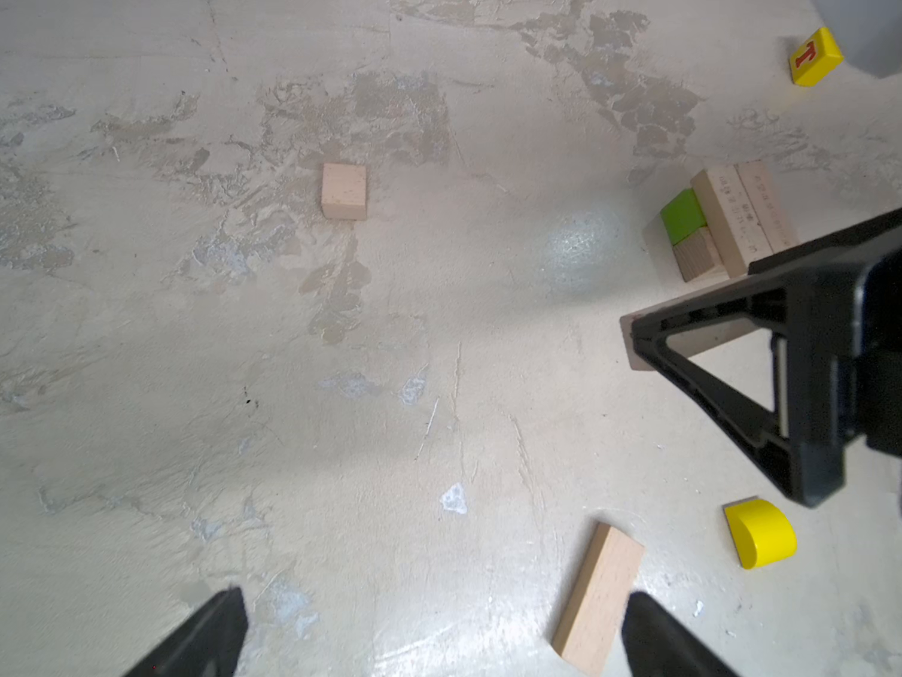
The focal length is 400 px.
Q: If a wipe transition reveals the image starting from the left edge, is the gripper revealed before or after the tower?
1. after
2. before
A: 2. before
Q: If this image were displayed mirrored, would the tower show up on the right or left half?
1. right
2. left
A: 2. left
